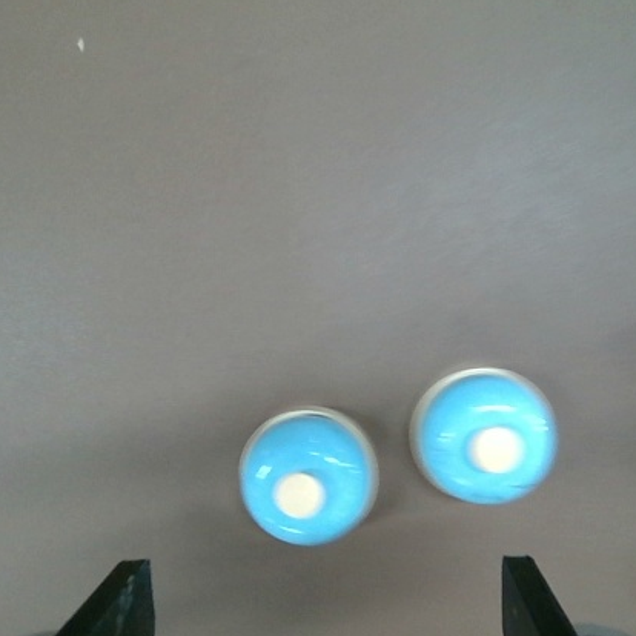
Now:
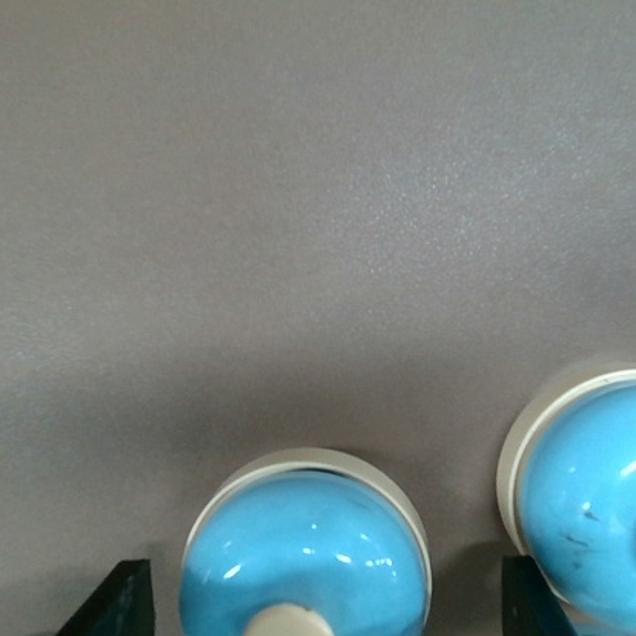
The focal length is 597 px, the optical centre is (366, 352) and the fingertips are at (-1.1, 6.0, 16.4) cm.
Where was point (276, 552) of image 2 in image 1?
[293, 453]
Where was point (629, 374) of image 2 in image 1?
[477, 370]
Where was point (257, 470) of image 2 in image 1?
[284, 415]
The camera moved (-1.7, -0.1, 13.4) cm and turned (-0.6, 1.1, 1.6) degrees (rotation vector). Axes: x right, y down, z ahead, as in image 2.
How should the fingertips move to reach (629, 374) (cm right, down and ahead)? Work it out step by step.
In image 1: (477, 370)
Lens distortion: small
Without the rotation = (477, 370) rotated by (0.6, -1.1, -1.6) degrees = (466, 361)
Shift in x = 466 - 629 = -163 px
Pixels from centre = 466 - 366 = 100 px
Depth = (focal length × move right - pixels from centre × move ahead) / shift = (597 × (-1.7) - 100 × 13.4) / (-163) = (-1014.9 - 1340) / (-163) = -2354.9 / (-163) = 14.4 cm
Right of the camera = (x - centre x) × depth / focal length = (629 - 366) × 14.4 / 597 = 6.3 cm
Down from the camera = (y - centre y) × depth / focal length = (374 - 352) × 14.4 / 597 = 0.5 cm
From the fingertips = (right, down, depth) - fingertips = (6.3, 0.5, 14.4) - (-1.1, 6.0, 16.4) = (7.4, -5.5, -2.0) cm
Between the fingers? no
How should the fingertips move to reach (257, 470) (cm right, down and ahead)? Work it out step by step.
In image 1: (284, 415)
Lens distortion: small
Without the rotation = (284, 415) rotated by (0.6, -1.1, -1.6) degrees = (274, 411)
Shift in y = 411 - 470 = -59 px
Pixels from centre = 411 - 352 = 59 px
Depth = (focal length × move down - pixels from centre × move ahead) / shift = (597 × (-0.1) - 59 × 13.4) / (-59) = (-59.7 - 790.6) / (-59) = -850.3 / (-59) = 14.4 cm
Right of the camera = (x - centre x) × depth / focal length = (257 - 366) × 14.4 / 597 = -2.6 cm
Down from the camera = (y - centre y) × depth / focal length = (470 - 352) × 14.4 / 597 = 2.8 cm
From the fingertips = (right, down, depth) - fingertips = (-2.6, 2.8, 14.4) - (-1.1, 6.0, 16.4) = (-1.5, -3.2, -2.0) cm
Between the fingers? no
